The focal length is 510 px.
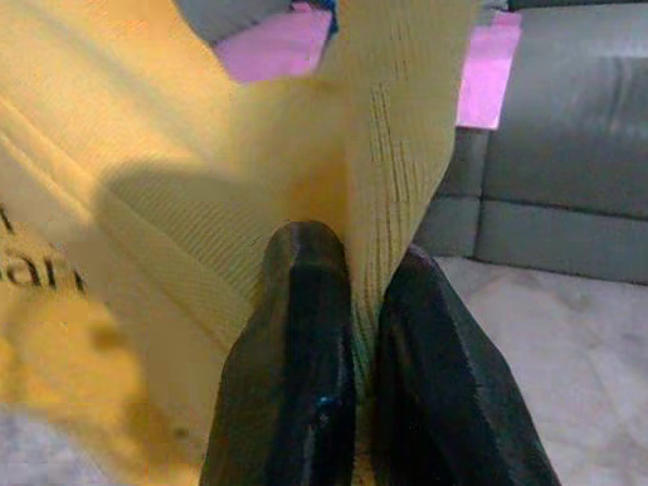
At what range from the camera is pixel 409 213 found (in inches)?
2.96

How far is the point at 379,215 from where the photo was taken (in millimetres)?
75

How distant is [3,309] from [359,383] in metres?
0.150

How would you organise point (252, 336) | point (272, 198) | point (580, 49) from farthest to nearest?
point (580, 49) → point (272, 198) → point (252, 336)

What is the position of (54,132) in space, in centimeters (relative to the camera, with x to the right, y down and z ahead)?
(-6.4, -2.6, 11.8)

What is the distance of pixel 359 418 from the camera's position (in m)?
0.070

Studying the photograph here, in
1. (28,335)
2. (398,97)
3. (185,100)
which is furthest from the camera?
(28,335)

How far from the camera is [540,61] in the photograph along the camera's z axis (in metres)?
0.860

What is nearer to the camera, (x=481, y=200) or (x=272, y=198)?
(x=272, y=198)

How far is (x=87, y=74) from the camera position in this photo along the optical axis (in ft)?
0.422

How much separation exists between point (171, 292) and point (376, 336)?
0.050m

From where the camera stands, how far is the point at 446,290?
0.225 ft

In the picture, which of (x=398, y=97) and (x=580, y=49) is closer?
(x=398, y=97)

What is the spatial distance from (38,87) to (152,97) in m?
0.027

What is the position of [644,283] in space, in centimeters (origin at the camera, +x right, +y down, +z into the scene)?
(62.6, 7.9, 100.4)

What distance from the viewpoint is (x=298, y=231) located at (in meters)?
0.076

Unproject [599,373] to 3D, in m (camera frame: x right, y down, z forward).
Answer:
(0.479, 0.226, 0.901)

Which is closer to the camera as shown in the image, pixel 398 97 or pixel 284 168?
pixel 398 97

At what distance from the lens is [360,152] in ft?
0.271

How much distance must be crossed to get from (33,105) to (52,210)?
0.087 feet

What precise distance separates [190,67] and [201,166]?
39 mm

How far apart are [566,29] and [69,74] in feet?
3.248

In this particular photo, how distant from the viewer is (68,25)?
0.135 m
